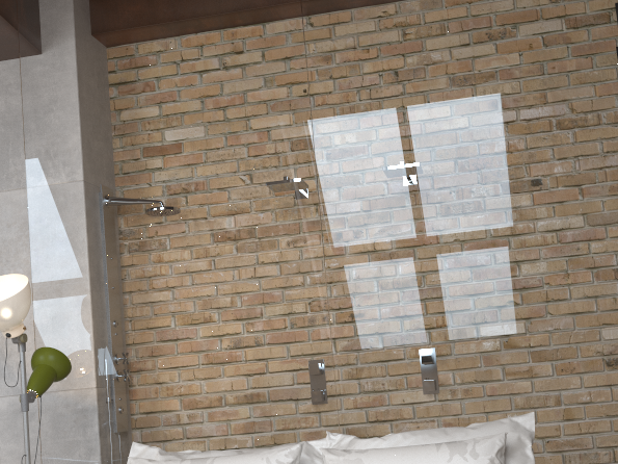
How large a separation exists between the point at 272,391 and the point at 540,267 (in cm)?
130

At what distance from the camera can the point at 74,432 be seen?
14.0ft

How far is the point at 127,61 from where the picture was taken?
449 cm

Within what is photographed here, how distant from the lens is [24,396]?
3941 mm

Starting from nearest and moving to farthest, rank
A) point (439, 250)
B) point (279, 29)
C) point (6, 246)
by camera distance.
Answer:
point (439, 250), point (279, 29), point (6, 246)

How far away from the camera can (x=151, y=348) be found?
13.9 ft

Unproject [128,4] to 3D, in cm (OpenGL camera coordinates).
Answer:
(-86, 108, -453)

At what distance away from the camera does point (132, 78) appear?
176 inches

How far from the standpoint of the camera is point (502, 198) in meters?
4.01

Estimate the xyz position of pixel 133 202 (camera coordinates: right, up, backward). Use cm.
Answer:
(-82, 14, -437)

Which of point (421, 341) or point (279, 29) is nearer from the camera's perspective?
point (421, 341)

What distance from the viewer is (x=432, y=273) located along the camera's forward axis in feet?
13.2

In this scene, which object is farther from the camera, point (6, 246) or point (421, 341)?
point (6, 246)

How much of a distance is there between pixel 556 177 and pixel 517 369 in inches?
33.4

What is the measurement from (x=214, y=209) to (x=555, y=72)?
64.8 inches

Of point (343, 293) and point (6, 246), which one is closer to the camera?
point (343, 293)

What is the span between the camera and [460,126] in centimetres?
409

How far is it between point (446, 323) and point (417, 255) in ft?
1.06

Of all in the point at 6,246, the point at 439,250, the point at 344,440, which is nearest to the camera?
the point at 344,440

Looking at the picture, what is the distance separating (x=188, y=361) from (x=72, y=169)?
1.09m

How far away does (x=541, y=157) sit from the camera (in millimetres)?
3997

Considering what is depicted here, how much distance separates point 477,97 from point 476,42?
0.83ft

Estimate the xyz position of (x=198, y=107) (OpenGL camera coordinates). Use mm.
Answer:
(-511, 576, -4374)
